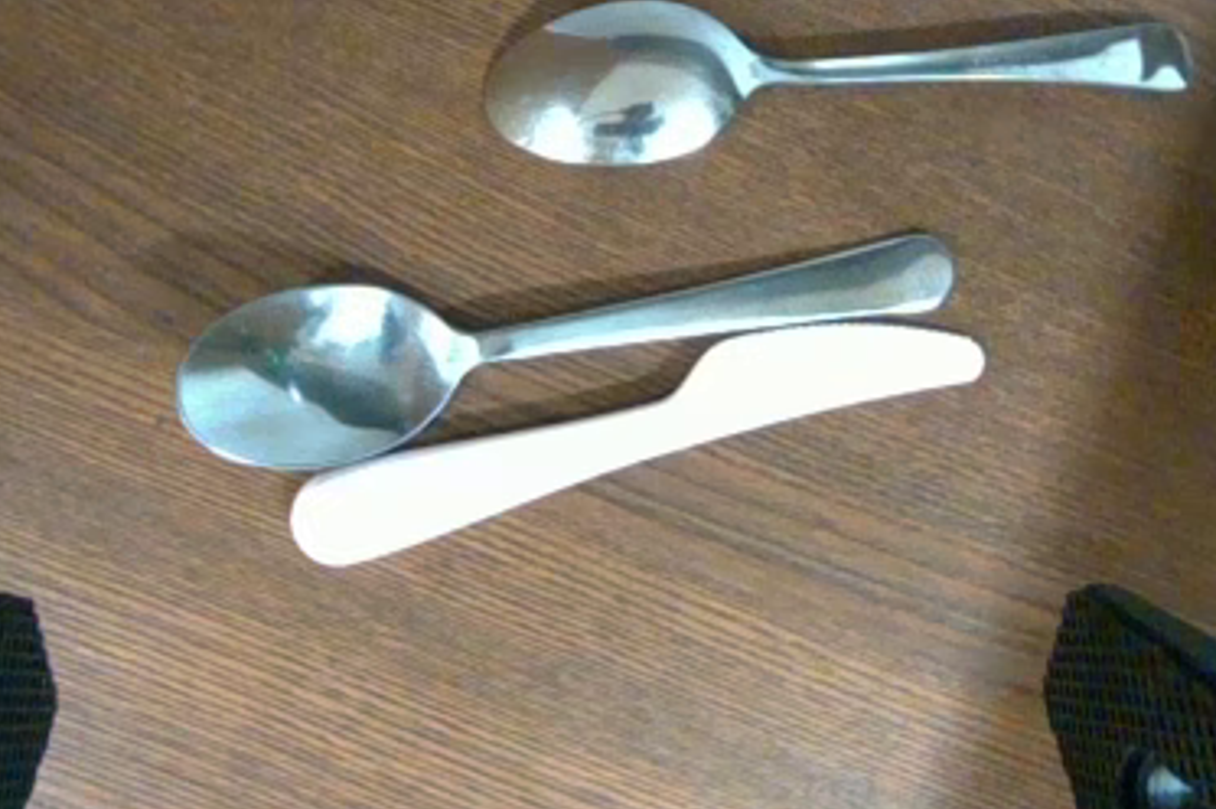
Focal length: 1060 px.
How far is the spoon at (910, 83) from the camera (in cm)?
28.9
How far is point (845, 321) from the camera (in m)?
0.271
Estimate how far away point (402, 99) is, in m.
0.269
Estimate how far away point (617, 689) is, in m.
0.255
